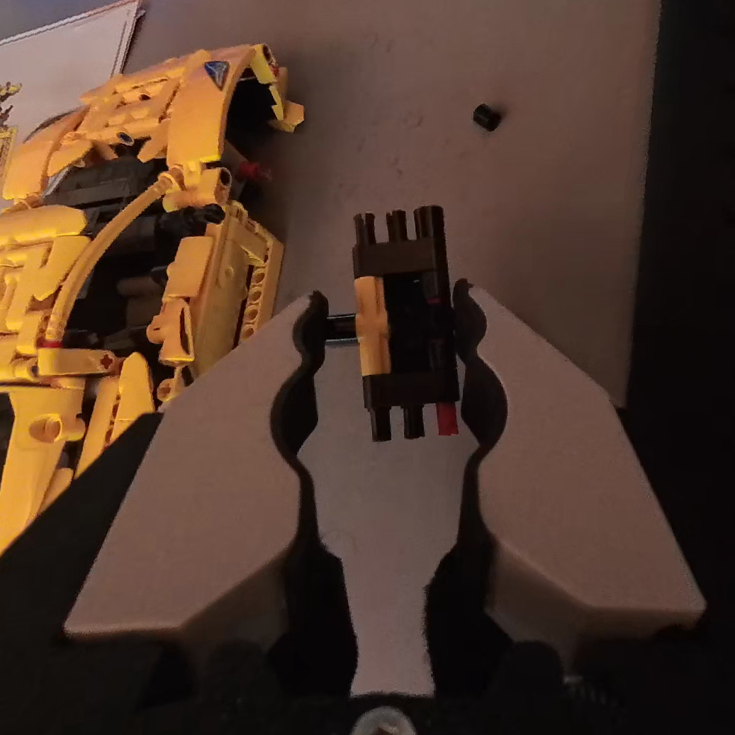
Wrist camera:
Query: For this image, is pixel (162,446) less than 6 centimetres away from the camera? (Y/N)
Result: N.
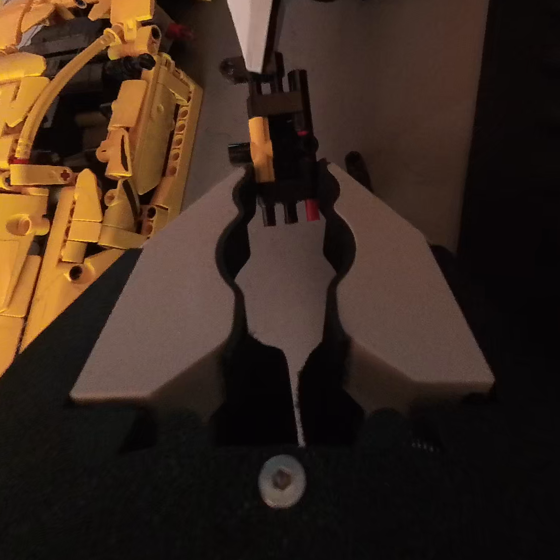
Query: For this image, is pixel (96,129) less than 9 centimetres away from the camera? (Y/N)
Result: N.
